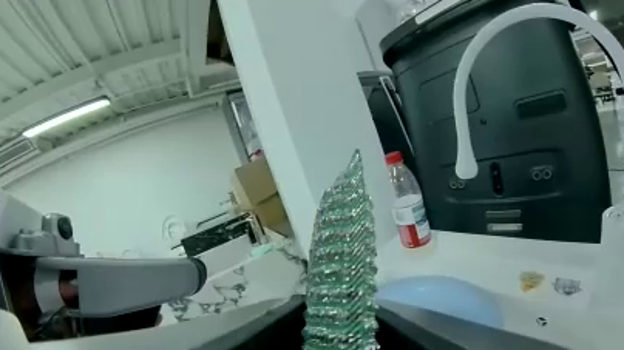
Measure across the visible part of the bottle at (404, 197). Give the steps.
Real size ~ 18.7 cm
Edge pixels: (394, 153), (417, 246)
Size in pixels = sqrt((417 - 394)**2 + (246 - 153)**2) = 96 px
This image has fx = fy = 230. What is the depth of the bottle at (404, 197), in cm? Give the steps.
Distance from the camera = focal length * real size / size in pixels = 230 * 18.7 / 96 = 44.8 cm
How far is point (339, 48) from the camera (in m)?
0.563
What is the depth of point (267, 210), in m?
1.563
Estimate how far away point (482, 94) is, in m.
0.505
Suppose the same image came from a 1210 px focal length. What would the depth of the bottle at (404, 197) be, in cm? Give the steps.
Distance from the camera = focal length * real size / size in pixels = 1210 * 18.7 / 96 = 235.7 cm
